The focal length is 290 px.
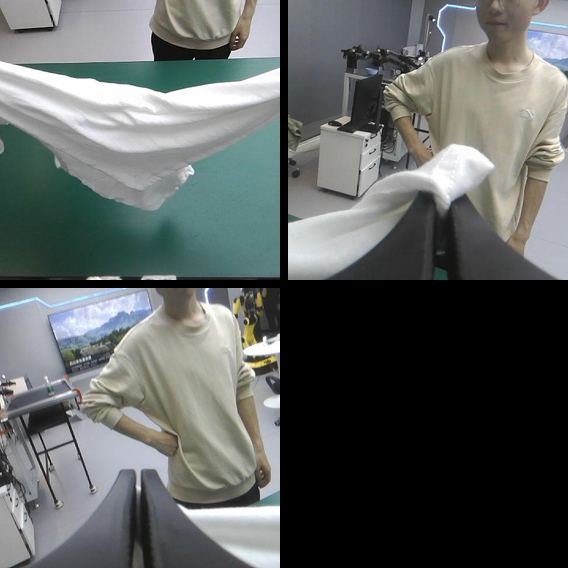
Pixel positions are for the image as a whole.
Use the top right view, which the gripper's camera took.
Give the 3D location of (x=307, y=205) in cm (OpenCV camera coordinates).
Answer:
(-103.8, 56.4, 257.9)

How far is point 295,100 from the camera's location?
3.337 metres

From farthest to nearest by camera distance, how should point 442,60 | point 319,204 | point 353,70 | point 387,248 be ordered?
point 353,70
point 319,204
point 442,60
point 387,248

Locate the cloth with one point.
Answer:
(322,239)

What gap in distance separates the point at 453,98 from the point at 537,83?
10.34 inches

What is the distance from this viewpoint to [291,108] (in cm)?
331.8

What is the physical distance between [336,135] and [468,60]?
78.59 inches

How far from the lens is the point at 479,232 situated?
0.082 meters

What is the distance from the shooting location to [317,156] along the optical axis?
3505 millimetres

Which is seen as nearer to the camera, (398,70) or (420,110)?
(420,110)

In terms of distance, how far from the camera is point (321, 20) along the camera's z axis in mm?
3300

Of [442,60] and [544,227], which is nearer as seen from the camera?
[442,60]

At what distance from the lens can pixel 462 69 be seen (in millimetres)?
910

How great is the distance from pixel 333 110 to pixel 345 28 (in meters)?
1.085

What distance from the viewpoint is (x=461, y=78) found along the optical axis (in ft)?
2.984

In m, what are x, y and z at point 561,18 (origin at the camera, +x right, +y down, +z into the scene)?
(2.045, -1.850, 4.293)

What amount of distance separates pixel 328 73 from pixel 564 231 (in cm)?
318.4

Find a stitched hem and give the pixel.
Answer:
(457, 165)

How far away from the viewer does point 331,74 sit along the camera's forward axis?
3.723 meters
